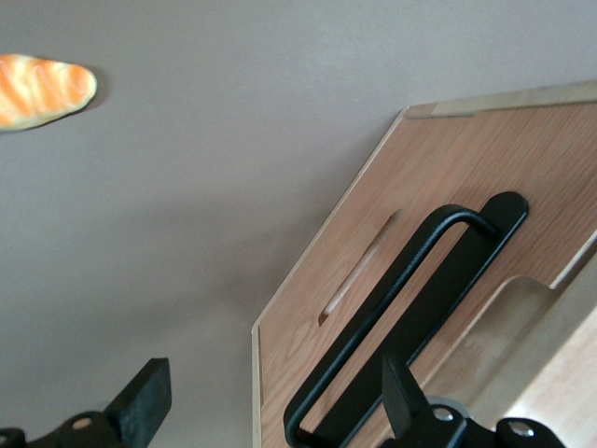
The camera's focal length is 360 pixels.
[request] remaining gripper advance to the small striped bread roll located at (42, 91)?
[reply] Approx. 8.0 inches.
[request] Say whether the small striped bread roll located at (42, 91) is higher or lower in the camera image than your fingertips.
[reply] Higher.
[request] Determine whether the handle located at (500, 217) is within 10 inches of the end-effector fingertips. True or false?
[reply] True.
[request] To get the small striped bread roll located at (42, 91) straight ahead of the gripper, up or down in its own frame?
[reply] Up.
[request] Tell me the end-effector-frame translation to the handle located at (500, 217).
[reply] Right 4.7 inches, up 2.1 inches, forward 1.5 inches.
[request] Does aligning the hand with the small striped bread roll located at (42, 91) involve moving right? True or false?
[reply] False.
